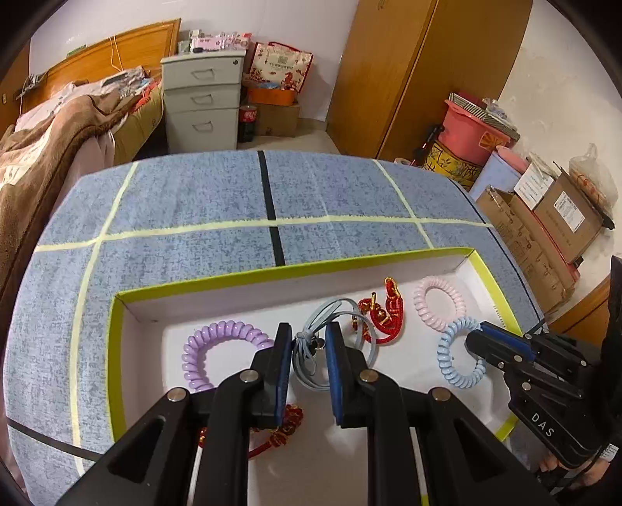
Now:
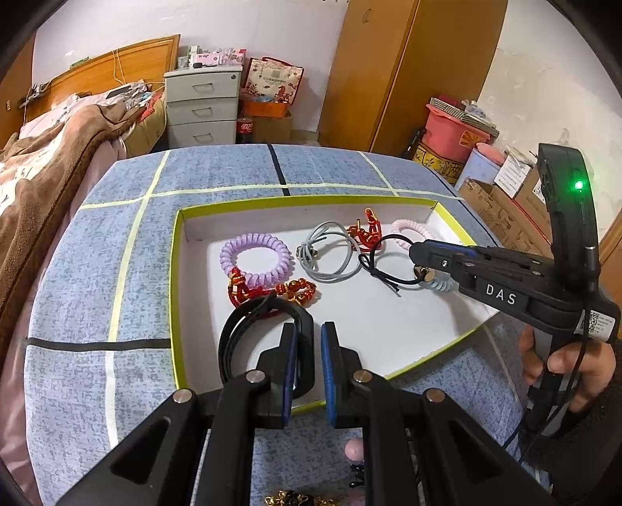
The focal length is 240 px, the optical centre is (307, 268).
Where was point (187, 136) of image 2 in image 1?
[186, 125]
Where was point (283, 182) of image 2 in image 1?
[271, 215]
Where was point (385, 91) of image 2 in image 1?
[401, 83]
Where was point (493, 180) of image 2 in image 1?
[512, 188]
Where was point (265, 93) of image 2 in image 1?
[271, 80]
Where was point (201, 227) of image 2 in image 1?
[152, 308]
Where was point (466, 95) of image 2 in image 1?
[487, 93]
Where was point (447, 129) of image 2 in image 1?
[466, 128]
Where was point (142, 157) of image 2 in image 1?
[107, 172]
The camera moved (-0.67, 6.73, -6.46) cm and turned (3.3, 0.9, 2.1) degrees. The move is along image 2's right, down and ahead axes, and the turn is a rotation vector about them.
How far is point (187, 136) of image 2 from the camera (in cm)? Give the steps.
Match in image 1: (186, 125)
Lens distortion: too large to triangulate
Estimated depth ≈ 101.1 cm
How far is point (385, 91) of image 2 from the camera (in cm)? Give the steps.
Match in image 1: (401, 83)
Lens distortion: too large to triangulate
Estimated depth ≈ 77.8 cm
